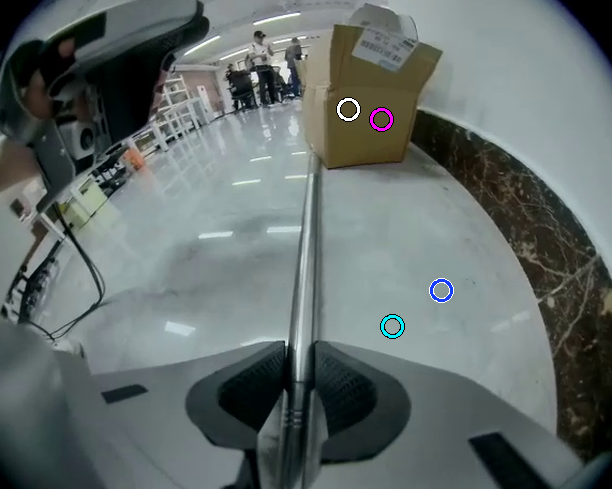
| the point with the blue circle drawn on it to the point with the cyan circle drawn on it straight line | 6.2 cm |
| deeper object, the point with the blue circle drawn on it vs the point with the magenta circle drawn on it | the point with the magenta circle drawn on it |
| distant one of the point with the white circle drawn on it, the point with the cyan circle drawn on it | the point with the white circle drawn on it |
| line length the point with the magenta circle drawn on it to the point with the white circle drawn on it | 6.2 cm |
